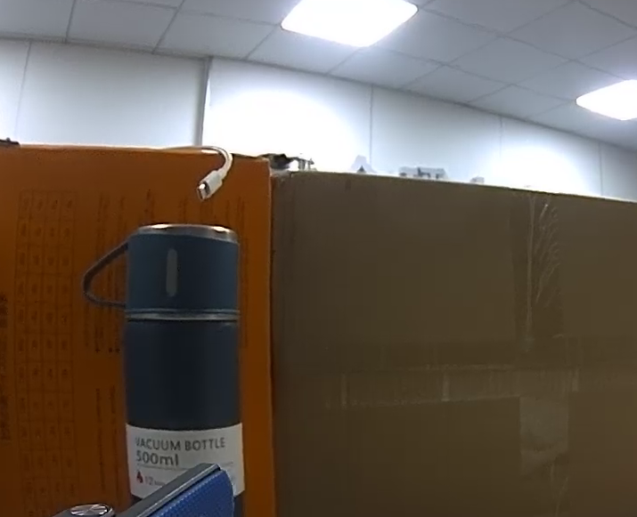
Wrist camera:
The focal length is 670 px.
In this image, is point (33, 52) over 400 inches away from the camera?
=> nope
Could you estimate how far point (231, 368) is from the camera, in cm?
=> It's roughly 35.7 centimeters from the lens.
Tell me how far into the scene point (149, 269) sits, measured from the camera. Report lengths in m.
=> Around 0.344 meters.
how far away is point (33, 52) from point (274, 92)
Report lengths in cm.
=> ~162.6 centimeters
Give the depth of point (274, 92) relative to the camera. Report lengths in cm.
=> It's about 434.7 centimeters away.
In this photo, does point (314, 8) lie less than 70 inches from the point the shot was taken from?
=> nope
